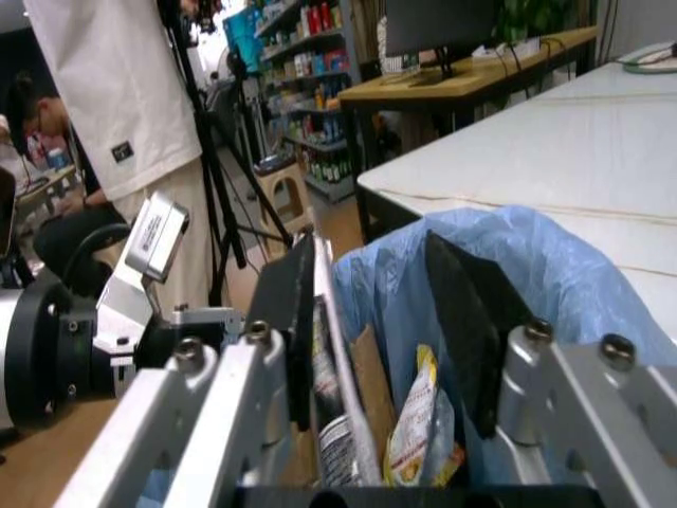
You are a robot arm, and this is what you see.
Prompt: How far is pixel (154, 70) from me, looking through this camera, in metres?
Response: 0.888 metres

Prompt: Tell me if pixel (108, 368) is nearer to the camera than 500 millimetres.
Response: Yep

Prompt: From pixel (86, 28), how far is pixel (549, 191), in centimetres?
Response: 99.5 centimetres

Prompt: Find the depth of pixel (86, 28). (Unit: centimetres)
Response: 80.8 centimetres

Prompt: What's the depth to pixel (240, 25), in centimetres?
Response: 444.2 centimetres

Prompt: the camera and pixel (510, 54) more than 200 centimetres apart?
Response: Nope

